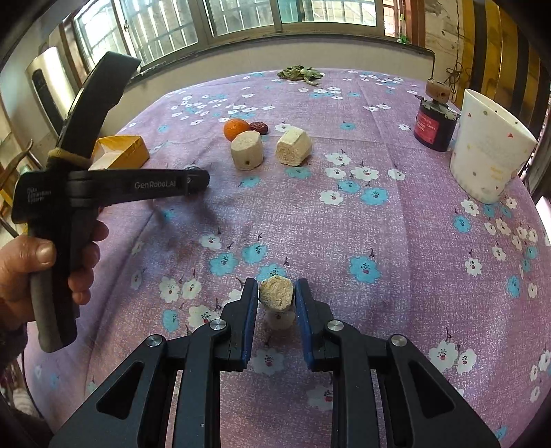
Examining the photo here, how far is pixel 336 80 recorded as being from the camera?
396 millimetres

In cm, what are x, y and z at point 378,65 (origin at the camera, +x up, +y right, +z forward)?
(92.8, 59.3, 81.6)

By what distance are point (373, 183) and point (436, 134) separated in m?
0.136

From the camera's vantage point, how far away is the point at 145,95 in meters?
1.136

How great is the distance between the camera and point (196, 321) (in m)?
0.131

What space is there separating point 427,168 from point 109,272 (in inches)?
14.32

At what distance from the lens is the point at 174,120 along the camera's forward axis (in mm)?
377

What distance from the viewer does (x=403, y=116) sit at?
26.5cm

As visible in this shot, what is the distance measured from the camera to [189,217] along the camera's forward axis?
0.190 m

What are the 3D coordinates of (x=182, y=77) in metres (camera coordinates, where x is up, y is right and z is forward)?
(1.015, -0.610, 1.042)

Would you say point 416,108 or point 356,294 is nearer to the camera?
point 356,294

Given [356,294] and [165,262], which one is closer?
[356,294]

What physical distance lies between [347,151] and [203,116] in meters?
0.284

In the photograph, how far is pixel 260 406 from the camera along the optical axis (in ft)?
0.307

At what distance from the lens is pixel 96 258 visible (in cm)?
11.5

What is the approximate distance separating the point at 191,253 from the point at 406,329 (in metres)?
0.170

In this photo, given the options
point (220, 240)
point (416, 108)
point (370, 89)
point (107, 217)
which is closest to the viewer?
point (220, 240)
